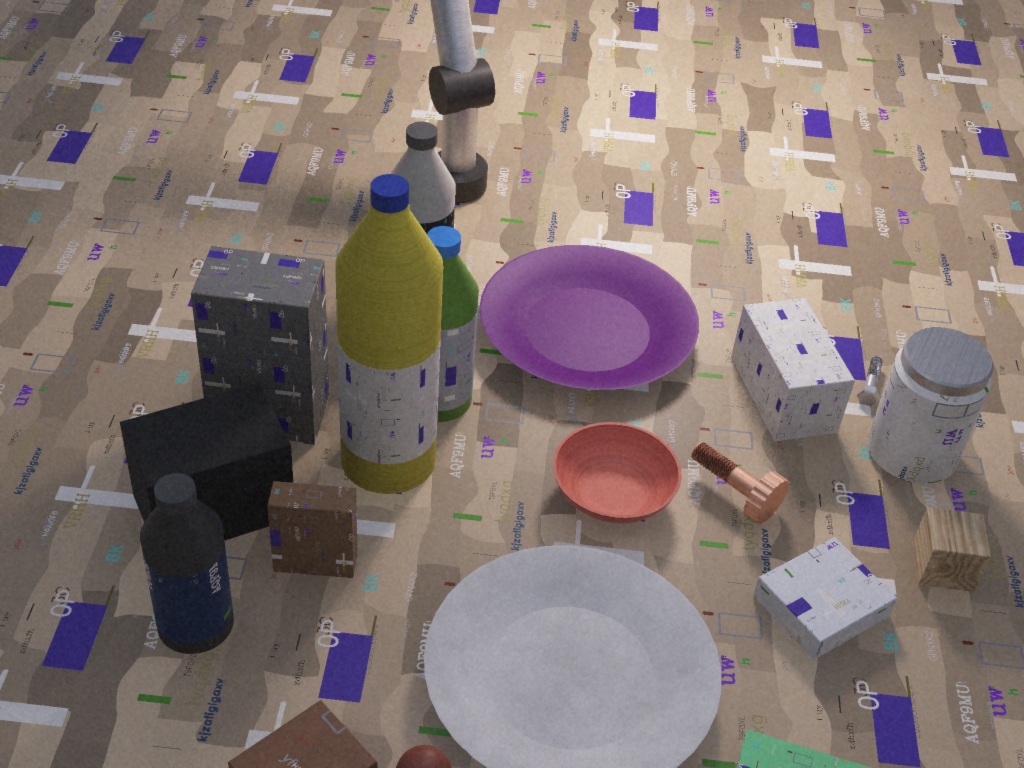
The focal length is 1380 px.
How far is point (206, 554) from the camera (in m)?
1.042
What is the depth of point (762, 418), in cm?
135.5
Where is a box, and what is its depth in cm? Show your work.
Position in the image: (791, 369)
Edge pixels: (758, 303), (826, 433)
Size in pixels = sqrt((826 - 758)^2 + (433 - 303)^2) = 147 px
Real size: about 14.5 cm
Distance = focal length * real size / size in pixels = 1380 * 14.5 / 147 = 136.1 cm
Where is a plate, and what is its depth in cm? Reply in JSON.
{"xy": [589, 317], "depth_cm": 144.2}
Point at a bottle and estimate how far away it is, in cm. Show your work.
Position in the image: (388, 344)
Edge pixels: (337, 334), (440, 334)
Size in pixels = 440 - 337 = 103 px
Real size: about 8.6 cm
Distance = focal length * real size / size in pixels = 1380 * 8.6 / 103 = 115.2 cm
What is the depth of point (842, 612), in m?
1.155
